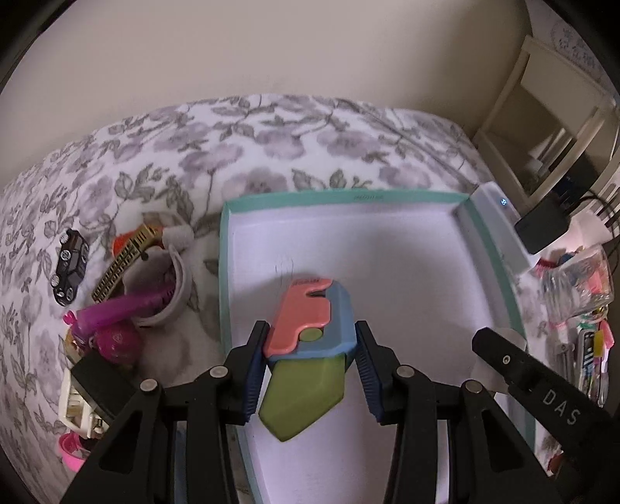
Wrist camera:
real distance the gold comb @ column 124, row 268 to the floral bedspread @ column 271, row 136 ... 0.204 m
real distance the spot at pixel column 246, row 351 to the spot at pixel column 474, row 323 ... 0.186 m
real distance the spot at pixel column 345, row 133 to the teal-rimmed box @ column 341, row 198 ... 0.135 m
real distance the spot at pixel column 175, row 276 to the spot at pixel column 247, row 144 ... 0.163 m
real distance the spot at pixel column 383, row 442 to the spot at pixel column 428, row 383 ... 0.097 m
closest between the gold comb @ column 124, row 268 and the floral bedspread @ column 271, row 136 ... the gold comb
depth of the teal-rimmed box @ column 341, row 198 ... 0.179 m
